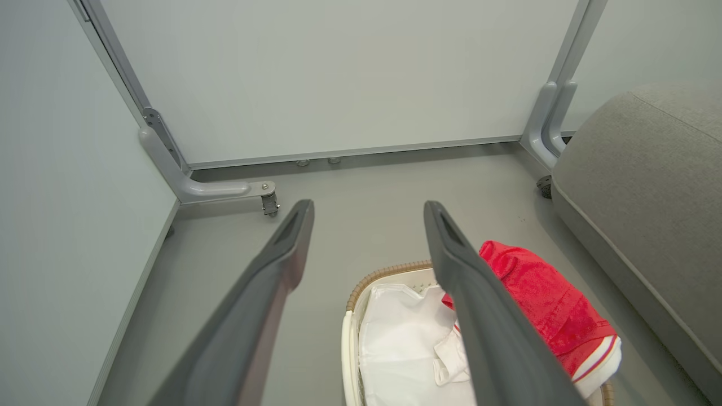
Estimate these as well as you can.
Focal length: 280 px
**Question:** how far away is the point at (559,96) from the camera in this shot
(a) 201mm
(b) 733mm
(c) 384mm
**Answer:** b

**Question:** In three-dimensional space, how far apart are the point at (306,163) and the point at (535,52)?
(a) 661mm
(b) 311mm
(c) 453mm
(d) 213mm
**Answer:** a

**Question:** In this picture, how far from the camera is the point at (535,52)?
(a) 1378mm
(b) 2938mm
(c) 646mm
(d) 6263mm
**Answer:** c

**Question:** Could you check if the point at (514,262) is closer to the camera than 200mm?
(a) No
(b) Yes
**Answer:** a

